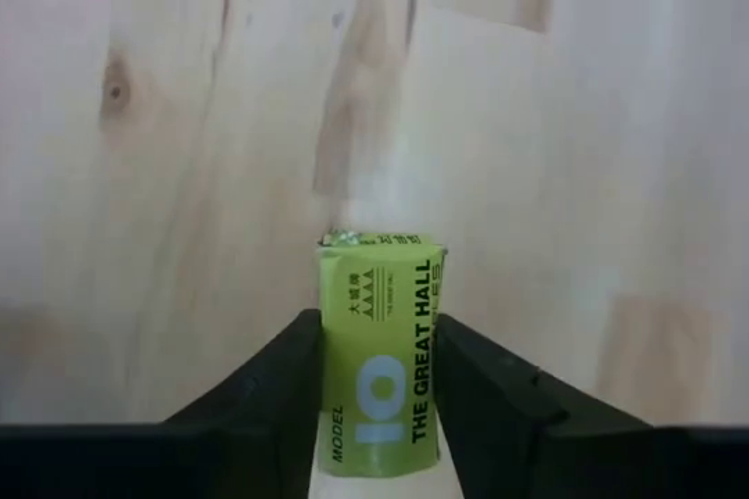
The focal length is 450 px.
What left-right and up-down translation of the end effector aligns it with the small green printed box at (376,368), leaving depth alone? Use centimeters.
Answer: 0.1 cm left, then 0.1 cm down
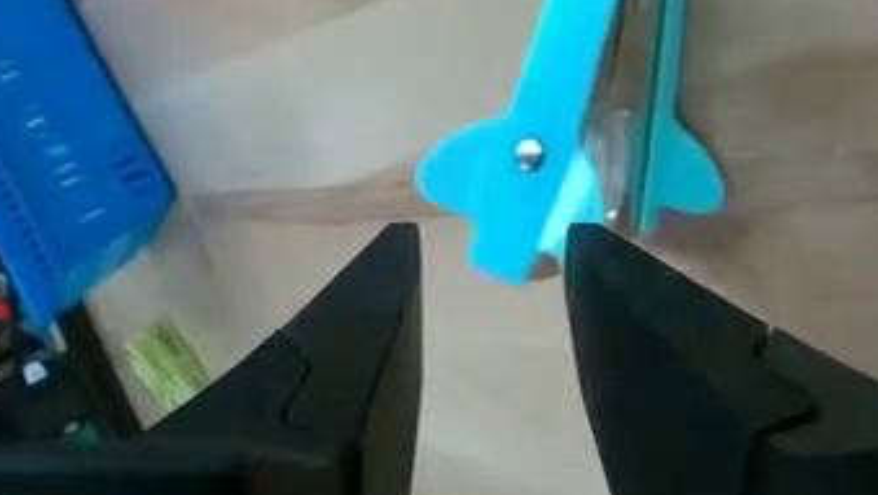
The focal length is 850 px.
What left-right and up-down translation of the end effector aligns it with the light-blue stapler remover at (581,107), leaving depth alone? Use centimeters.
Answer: 1.1 cm right, then 1.6 cm up
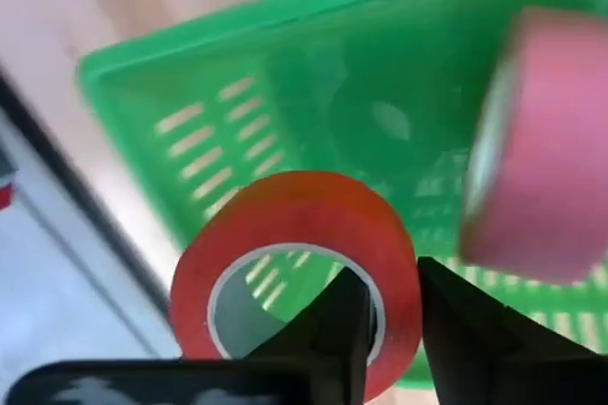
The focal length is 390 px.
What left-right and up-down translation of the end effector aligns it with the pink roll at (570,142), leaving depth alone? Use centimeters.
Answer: 3.5 cm right, then 4.0 cm up
